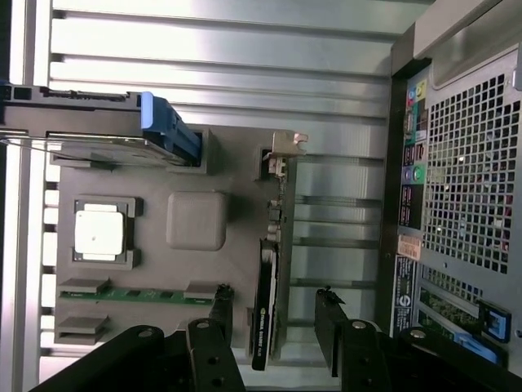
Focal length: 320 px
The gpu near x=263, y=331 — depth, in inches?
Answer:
9.0 inches.
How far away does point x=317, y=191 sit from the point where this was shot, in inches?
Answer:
12.2 inches.
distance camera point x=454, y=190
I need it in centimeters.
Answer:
22.0 centimeters.
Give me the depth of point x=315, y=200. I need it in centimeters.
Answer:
30.9 centimeters.
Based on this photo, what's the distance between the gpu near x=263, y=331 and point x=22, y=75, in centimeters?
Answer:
31.5 centimeters.
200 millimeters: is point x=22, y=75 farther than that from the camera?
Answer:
Yes.
